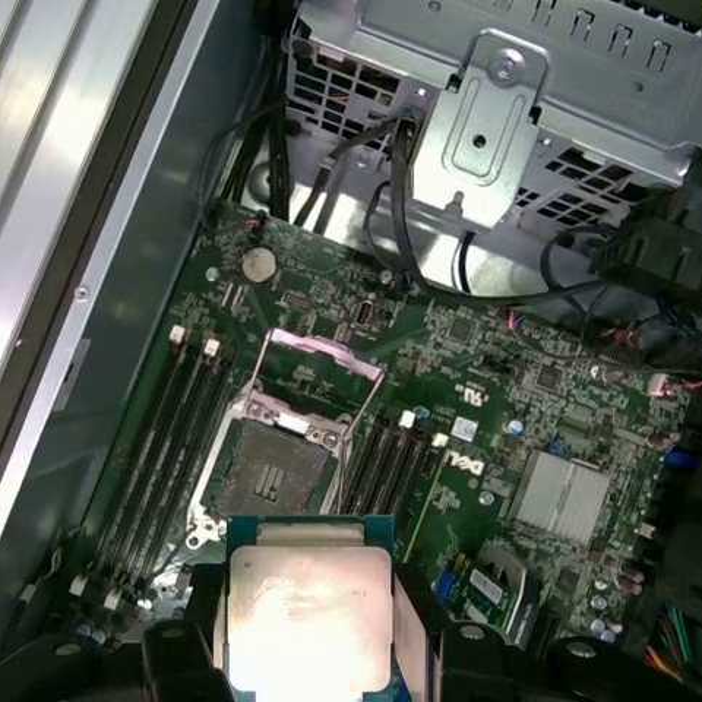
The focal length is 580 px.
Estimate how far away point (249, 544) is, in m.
0.156
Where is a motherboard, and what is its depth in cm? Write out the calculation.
Location: (310, 386)
Endpoints: (130, 403), (639, 590)
Apparent span = sqrt((639 - 130)^2 + (590 - 403)^2) = 542 px
Real span ≈ 31.0 cm
Depth = focal length * real span / apparent span = 580 * 31.0 / 542 = 33.2 cm
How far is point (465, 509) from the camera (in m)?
0.333
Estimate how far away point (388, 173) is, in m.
0.352
